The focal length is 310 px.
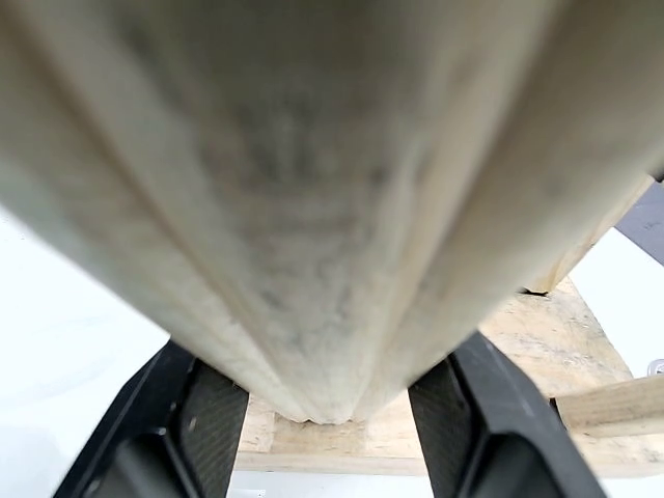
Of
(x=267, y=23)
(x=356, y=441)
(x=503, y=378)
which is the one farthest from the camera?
(x=356, y=441)

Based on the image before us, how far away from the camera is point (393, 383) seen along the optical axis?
72 millimetres

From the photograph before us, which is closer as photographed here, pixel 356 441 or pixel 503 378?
pixel 503 378

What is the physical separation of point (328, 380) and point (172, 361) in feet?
0.105

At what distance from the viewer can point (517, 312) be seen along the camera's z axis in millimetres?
184

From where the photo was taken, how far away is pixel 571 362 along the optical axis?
0.543ft

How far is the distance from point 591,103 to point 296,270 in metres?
0.038

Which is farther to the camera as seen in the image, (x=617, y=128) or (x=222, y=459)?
(x=222, y=459)

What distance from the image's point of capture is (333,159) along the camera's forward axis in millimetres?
34

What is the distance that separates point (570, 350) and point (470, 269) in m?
0.172

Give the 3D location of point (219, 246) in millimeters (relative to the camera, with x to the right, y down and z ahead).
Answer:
(-15, -3, 42)

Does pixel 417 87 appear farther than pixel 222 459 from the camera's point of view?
No

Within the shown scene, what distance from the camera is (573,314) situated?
19.0cm

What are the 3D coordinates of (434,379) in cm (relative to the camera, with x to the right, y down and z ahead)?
(2.3, 2.4, 6.9)

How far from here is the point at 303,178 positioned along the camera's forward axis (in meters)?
0.035

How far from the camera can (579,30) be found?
0.029m

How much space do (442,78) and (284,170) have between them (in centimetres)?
1.8

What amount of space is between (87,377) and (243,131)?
172 millimetres

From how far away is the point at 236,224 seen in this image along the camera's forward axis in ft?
0.128

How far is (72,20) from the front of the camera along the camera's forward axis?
0.026 m

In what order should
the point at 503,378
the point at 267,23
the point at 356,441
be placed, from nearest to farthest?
the point at 267,23 → the point at 503,378 → the point at 356,441

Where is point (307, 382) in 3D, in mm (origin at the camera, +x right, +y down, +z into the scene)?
(-5, 24, 67)
